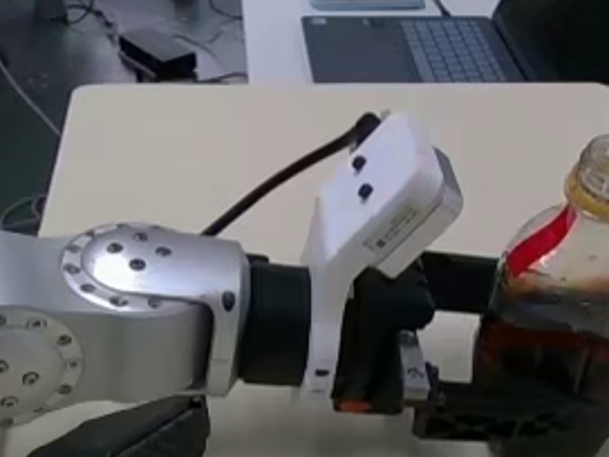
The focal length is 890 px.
Question: what is distance between the bottle at (572,341) and the spot at pixel (473,451)
Tell me briefly.
Answer: Roughly 7.8 cm in a straight line.

Question: What's the depth to the bottle at (572,341)? Answer in a sentence.
Answer: The bottle at (572,341) sits about 30.5 cm away.

Question: is the spot at pixel (473,451) behind the spot at pixel (101,314) depth-wise
Answer: Yes.

Question: Report the depth value at the spot at pixel (493,431). Answer in a sentence.
Answer: Its depth is about 32.0 cm.

Question: How far off is the spot at pixel (392,48) from whoever took this picture? Tell me briefly.
Answer: 92.5 cm.

